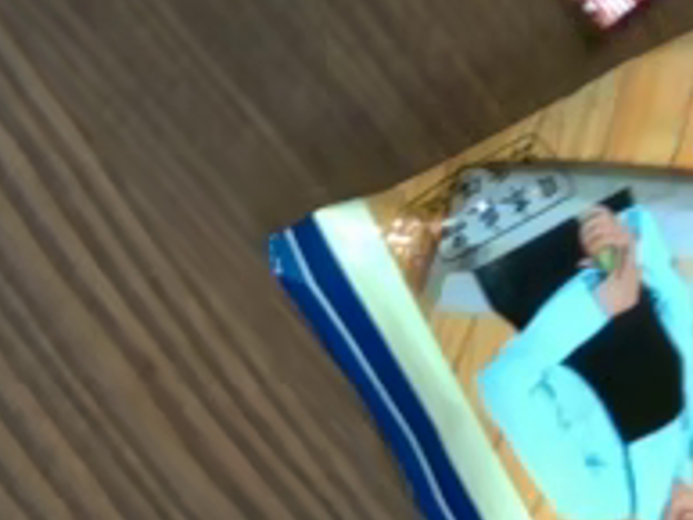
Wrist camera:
depth of the spot at column 558, row 346
A rough figure will do. Reply in plain English.
Answer:
Its depth is about 207 mm.
How far does the spot at column 680, row 414 lie from the point of view of this shot? A rough figure will do. Reply in plain English.
Answer:
The spot at column 680, row 414 sits about 215 mm away.
Give me the depth of the spot at column 393, row 216. A rough figure will do. Reply in plain English.
Answer:
Depth: 206 mm.
What's the distance to the spot at column 267, row 482 from the camera position? A rough figure will do. Reply in plain English.
Answer:
The camera is 228 mm from the spot at column 267, row 482.
Is the separation between the spot at column 382, row 281 and the camera under 440 mm? True or false?
Answer:
true
How far into the scene is the spot at column 680, row 453, counting from the camera? A rough figure will do. Reply in plain English.
Answer:
It's 214 mm away.
